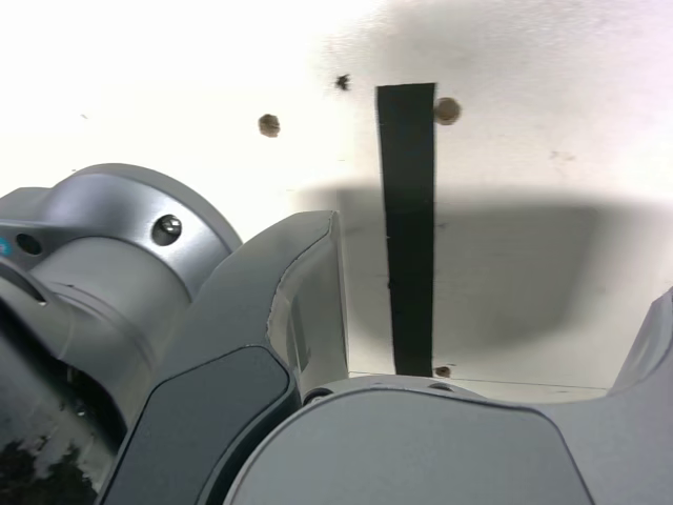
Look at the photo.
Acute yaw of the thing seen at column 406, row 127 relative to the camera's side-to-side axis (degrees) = 83
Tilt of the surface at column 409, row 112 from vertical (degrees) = 89
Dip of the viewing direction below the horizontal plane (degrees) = 53
